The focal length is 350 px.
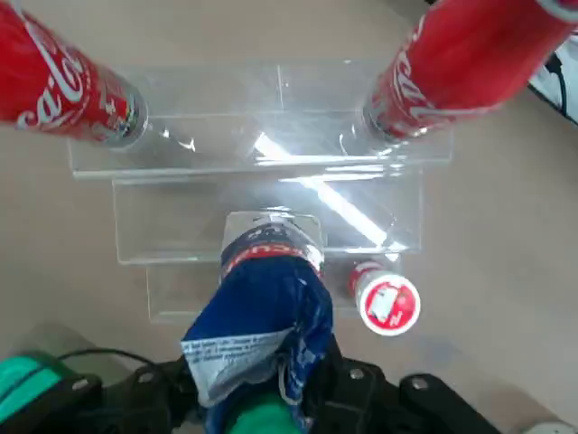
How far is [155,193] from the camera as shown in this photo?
16.16 inches

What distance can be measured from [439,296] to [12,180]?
0.530m

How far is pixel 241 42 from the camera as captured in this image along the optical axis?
0.394 meters

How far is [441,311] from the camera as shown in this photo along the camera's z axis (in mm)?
426

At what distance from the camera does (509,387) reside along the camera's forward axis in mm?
436

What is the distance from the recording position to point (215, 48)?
39.5 centimetres

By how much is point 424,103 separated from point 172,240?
0.337 meters

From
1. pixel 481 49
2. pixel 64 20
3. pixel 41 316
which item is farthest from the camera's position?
pixel 41 316

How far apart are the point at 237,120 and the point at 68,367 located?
39.5 cm

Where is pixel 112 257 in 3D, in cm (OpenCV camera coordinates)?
(-21.6, 4.4, 41.9)

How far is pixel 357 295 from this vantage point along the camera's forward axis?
32.5 centimetres

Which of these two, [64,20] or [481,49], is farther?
[64,20]

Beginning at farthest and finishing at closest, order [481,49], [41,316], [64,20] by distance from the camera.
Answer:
[41,316] > [64,20] > [481,49]

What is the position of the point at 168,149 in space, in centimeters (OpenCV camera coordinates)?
(-9.0, -5.2, 25.5)

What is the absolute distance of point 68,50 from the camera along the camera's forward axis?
0.535 ft

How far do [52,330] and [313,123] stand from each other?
0.413 m

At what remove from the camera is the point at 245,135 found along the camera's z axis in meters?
0.254

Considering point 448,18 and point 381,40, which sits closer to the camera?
point 448,18

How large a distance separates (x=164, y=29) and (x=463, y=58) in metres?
0.373

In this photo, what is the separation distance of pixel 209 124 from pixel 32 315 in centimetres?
36.5

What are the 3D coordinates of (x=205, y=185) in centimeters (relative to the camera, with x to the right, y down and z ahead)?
(-10.1, -4.1, 40.9)

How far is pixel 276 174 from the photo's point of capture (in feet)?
1.335

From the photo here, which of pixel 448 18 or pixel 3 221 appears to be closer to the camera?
pixel 448 18
